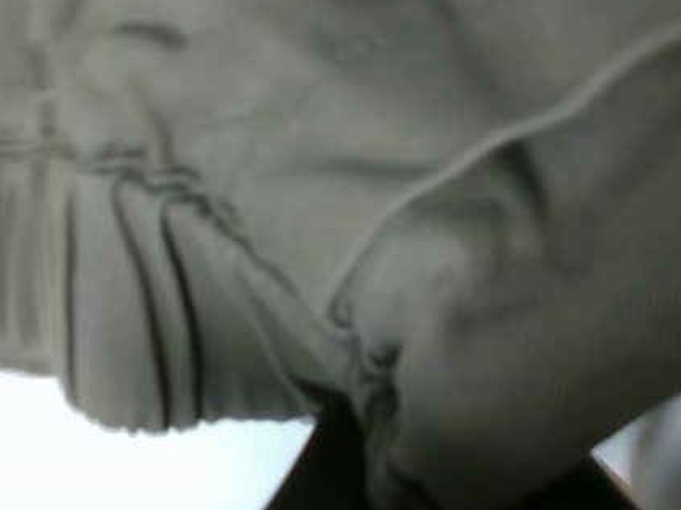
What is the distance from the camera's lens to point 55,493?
0.306m

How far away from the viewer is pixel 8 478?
30.6 cm

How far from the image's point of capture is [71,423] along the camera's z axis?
302 millimetres

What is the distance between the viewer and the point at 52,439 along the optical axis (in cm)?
30.3
